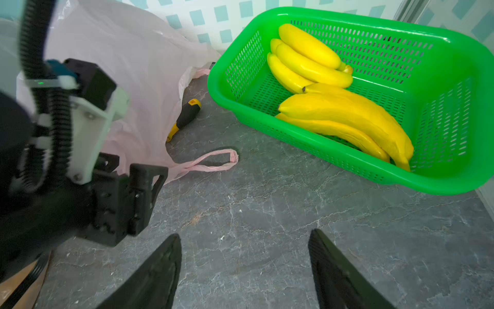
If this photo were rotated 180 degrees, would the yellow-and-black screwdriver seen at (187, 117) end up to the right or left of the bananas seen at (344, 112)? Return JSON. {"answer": "right"}
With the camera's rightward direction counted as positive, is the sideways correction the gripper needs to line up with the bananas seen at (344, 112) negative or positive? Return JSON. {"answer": "positive"}
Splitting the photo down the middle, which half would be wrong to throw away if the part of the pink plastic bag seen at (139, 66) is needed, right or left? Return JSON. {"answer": "left"}
